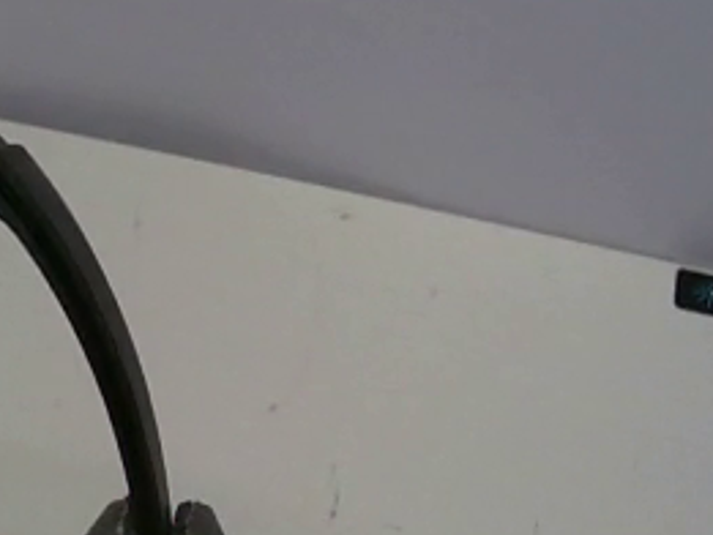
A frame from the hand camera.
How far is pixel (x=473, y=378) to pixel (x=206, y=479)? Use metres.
0.168 m
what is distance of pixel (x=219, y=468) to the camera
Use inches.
22.6 in
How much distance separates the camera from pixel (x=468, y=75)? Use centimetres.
65.5 cm
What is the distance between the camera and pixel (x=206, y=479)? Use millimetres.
569 mm
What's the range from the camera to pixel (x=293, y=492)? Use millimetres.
569 mm
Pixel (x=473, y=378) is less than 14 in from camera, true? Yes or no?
no
